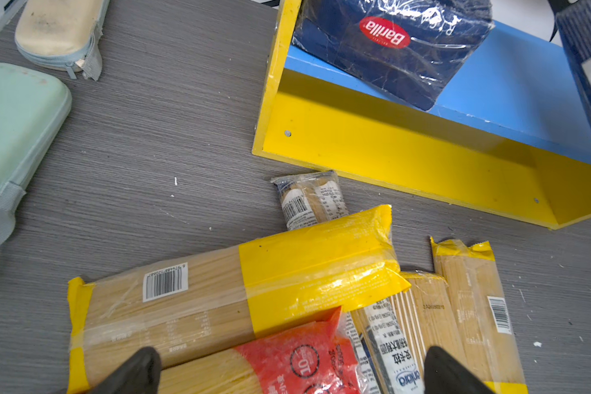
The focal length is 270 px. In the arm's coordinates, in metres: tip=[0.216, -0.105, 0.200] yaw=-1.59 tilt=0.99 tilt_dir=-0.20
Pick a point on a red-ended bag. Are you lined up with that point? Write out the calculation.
Red-ended bag: at (303, 372)
Going straight down, the gripper lands at: (241, 366)
Error right in the image ≈ 0.042 m
Error up in the image ≈ -0.004 m
Image right, in the arm's axes = (cos(yaw), sin(yaw)) = (cos(-1.59), sin(-1.59)) = (-0.019, -1.000)
Image up, in the arm's axes = (-sin(yaw), cos(yaw)) = (1.000, -0.019)
Move = error right × image right + error up × image up = 0.042 × (-0.019, -1.000) + (-0.004) × (1.000, -0.019) = (-0.005, -0.042) m
Target = tip + move = (0.216, -0.105) + (-0.005, -0.042) = (0.211, -0.147) m
Distance to move = √((-0.005)² + (-0.042)²) = 0.042 m
Lined up (within 0.02 m)? 0.042 ≥ 0.02, so no
